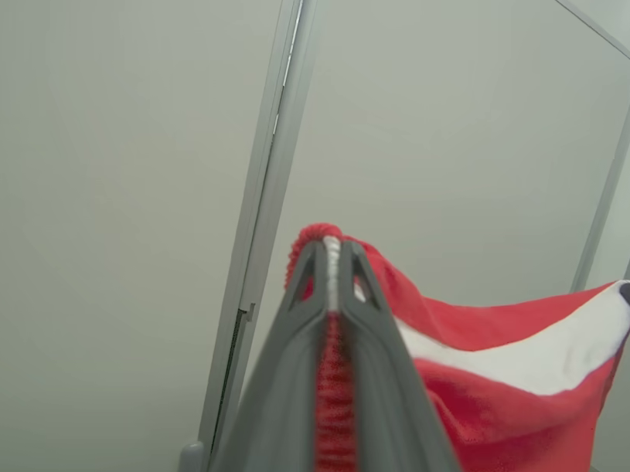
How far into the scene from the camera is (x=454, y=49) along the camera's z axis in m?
0.709

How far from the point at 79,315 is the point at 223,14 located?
1.548ft

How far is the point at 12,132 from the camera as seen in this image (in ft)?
1.525

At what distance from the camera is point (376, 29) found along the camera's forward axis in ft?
2.098

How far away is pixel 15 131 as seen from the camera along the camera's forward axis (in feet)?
1.529

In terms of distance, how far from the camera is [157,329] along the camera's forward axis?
1.974ft

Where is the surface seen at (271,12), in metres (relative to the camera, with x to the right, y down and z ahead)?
(-0.066, -0.339, 0.570)

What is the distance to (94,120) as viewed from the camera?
50.1cm

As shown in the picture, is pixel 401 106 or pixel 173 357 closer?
pixel 173 357

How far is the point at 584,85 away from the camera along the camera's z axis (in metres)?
0.894

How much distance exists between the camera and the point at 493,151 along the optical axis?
2.692 ft

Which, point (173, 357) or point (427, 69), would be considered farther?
point (427, 69)

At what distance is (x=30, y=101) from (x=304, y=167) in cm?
37.5

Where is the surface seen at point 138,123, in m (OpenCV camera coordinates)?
(-0.239, -0.154, 0.526)

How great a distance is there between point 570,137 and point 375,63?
24.18 inches

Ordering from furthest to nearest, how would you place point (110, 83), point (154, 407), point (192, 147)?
1. point (154, 407)
2. point (192, 147)
3. point (110, 83)

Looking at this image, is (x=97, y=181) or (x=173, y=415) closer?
(x=97, y=181)

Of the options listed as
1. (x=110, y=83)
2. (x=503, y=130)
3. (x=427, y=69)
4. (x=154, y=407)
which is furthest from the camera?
(x=503, y=130)

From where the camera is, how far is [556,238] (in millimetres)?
1008

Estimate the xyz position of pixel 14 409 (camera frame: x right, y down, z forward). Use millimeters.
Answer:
(-413, 239, 533)

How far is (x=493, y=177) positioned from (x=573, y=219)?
37.6 centimetres

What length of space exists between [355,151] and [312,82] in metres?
0.141

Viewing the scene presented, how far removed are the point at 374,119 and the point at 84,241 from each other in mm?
498
